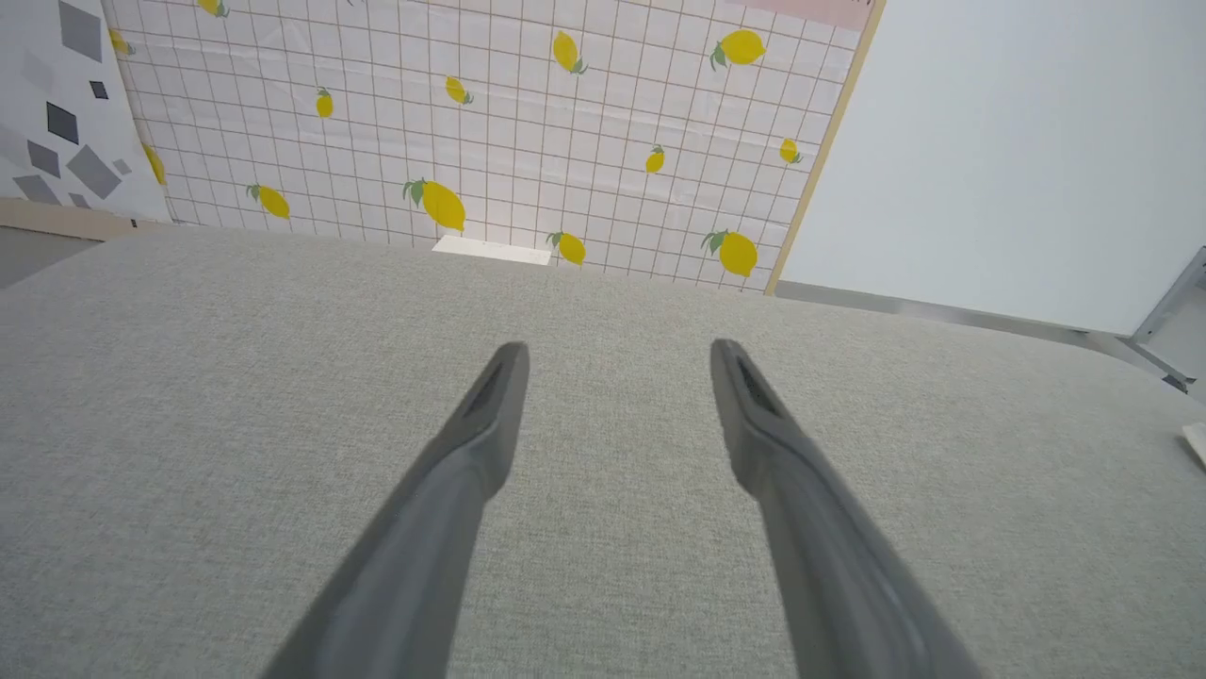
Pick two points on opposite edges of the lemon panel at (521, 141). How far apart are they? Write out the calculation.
True size ≈ 127.6 cm
Opposite edges: (141, 134), (827, 147)
Size in the image = √((827 - 141)² + (147 - 134)²) = 686 px
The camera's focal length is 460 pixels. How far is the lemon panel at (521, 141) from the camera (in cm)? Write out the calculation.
Depth = focal length × true size / size in the image = 460 × 127.6 / 686 = 85.6 cm
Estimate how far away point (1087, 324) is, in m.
1.190
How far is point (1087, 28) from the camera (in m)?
0.823
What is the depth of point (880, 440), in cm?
27.7
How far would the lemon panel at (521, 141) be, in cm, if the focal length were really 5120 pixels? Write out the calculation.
Depth = focal length × true size / size in the image = 5120 × 127.6 / 686 = 952.3 cm
